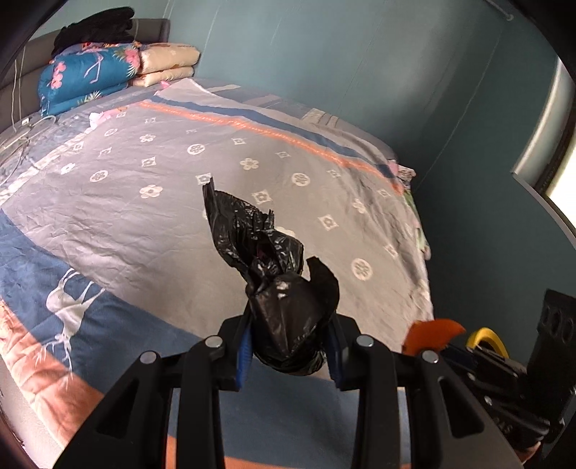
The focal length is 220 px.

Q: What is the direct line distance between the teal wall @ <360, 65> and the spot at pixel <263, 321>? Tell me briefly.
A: About 1.674 metres apart.
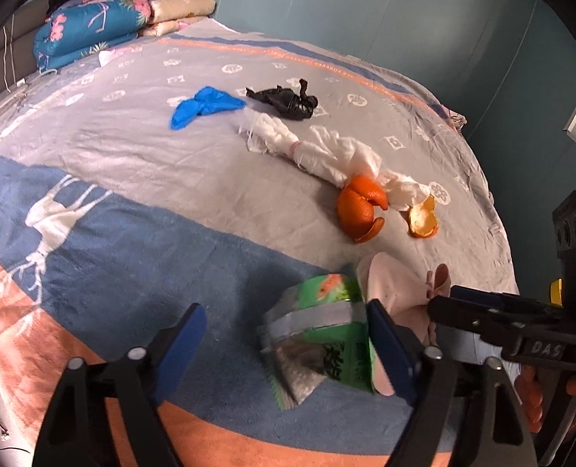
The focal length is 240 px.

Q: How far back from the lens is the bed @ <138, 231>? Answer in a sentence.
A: I'd estimate 0.164 metres.
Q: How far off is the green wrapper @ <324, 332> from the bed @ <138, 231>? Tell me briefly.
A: About 0.157 metres, straight-line.
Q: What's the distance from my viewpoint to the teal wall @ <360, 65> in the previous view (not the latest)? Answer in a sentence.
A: It's about 1.080 metres away.
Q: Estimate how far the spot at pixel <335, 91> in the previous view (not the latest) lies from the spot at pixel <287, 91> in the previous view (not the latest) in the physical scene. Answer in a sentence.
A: It comes to 0.351 metres.
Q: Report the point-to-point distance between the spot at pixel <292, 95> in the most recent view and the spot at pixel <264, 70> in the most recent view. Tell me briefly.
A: Looks like 0.216 metres.
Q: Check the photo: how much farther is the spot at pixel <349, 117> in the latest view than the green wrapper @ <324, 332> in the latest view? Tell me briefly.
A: Estimated 0.281 metres.
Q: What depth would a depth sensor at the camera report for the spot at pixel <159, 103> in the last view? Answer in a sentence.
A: I'd say 0.304 metres.
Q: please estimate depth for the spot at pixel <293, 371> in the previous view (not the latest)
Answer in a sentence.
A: It's 0.100 metres away.
